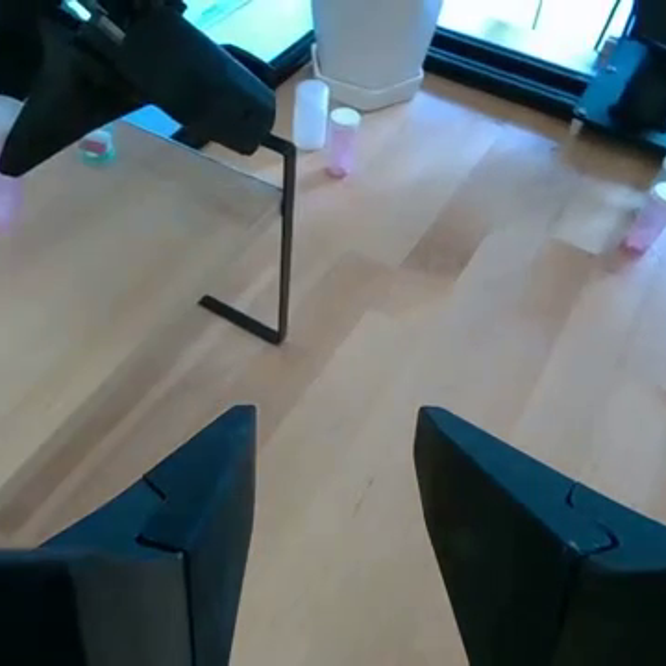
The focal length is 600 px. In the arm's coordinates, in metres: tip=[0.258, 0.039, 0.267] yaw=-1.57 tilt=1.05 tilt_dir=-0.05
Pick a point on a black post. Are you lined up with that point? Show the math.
Black post: pixel (285, 241)
Going straight down, the gripper lands: below the picture
Error right in the picture ≈ 0.006 m
Error up in the picture ≈ 0.235 m
Picture right, in the arm's axes = (cos(yaw), sin(yaw)) = (cos(-1.57), sin(-1.57)) = (0.001, -1.000)
Picture up, in the arm's axes = (-sin(yaw), cos(yaw)) = (1.000, 0.001)
Move = error right * picture right + error up * picture up = 0.006 * (0.001, -1.000) + 0.235 * (1.000, 0.001) = (0.235, -0.006) m
Goal = tip + move = (0.258, 0.039) + (0.235, -0.006) = (0.493, 0.033) m
Length of the move = sqrt(0.235^2 + (-0.006)^2) = 0.235 m
Lined up (within 0.02 m)? 0.235 >= 0.02, so no
